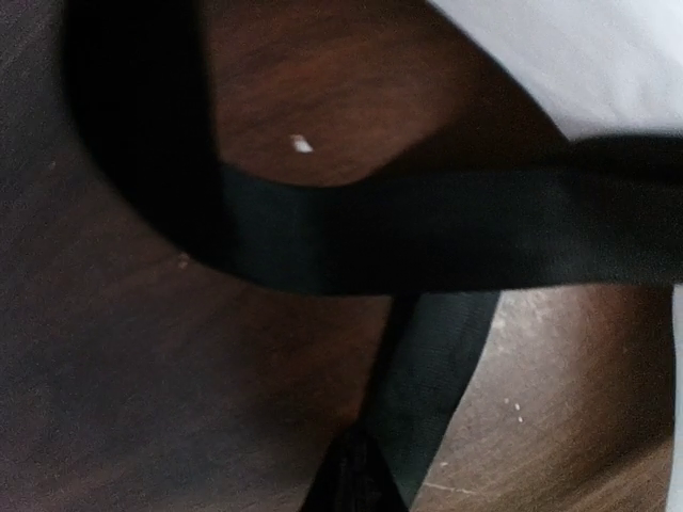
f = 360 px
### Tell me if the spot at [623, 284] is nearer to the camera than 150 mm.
yes

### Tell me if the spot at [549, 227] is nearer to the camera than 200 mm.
yes

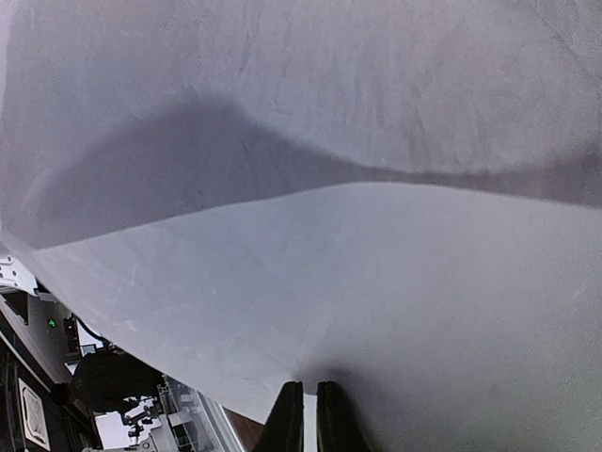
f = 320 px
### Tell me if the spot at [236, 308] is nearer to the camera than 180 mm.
yes

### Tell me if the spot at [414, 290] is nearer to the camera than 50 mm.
no

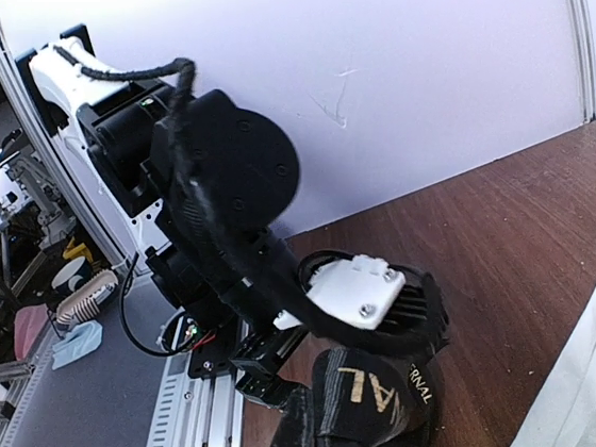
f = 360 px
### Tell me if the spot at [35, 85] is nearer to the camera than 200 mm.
no

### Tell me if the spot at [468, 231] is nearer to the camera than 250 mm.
no

